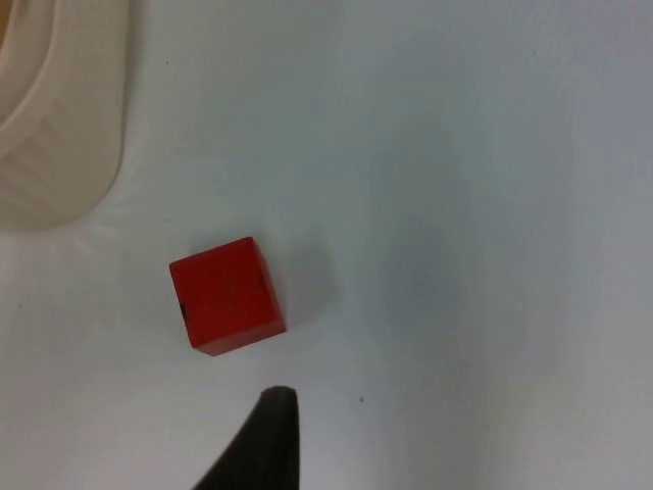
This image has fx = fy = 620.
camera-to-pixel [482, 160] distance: 40 centimetres
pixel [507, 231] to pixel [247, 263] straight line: 17 centimetres
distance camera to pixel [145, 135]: 42 centimetres
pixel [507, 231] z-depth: 39 centimetres
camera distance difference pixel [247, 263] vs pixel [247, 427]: 24 centimetres
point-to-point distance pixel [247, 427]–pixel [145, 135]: 36 centimetres
